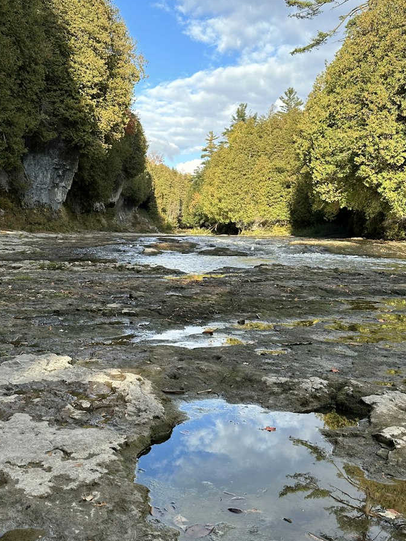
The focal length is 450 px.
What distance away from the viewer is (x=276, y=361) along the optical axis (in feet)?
13.8

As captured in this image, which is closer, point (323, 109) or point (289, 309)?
point (289, 309)

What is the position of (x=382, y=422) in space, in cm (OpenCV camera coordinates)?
(114, 96, 295)

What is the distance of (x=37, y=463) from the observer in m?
2.30

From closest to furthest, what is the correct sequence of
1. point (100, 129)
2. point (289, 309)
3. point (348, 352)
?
point (348, 352)
point (289, 309)
point (100, 129)

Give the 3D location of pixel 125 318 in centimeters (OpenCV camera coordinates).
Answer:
(-101, 61, 593)

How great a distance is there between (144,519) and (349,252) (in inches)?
633

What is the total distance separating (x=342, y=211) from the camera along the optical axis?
3493 centimetres

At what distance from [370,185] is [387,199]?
1.57 m

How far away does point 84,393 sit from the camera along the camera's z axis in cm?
322

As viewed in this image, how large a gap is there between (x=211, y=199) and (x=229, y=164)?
7235mm

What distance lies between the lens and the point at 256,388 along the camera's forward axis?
359cm

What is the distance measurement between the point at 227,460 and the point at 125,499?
718 millimetres

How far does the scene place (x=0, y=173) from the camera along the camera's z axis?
24877 millimetres

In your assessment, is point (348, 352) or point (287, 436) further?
point (348, 352)

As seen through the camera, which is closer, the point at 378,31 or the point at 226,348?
the point at 226,348

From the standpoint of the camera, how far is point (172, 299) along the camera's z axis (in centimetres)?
728

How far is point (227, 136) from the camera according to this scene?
6570cm

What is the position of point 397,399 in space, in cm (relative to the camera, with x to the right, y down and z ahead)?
(136, 89, 325)

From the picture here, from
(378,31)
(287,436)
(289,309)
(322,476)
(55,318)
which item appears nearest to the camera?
(322,476)

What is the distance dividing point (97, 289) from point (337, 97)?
21.1 meters

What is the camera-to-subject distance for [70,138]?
28.1 m

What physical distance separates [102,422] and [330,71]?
27640mm
